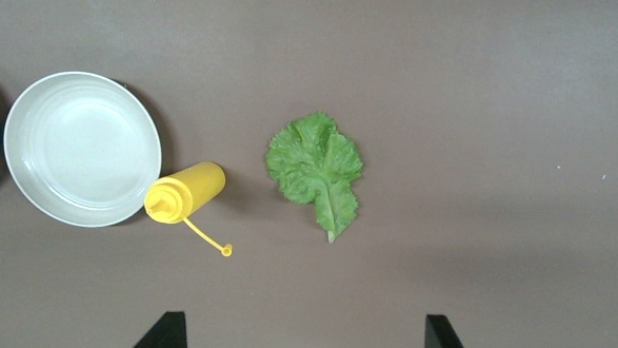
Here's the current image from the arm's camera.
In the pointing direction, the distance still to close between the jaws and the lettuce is 37 cm.
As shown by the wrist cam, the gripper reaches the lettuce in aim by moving up.
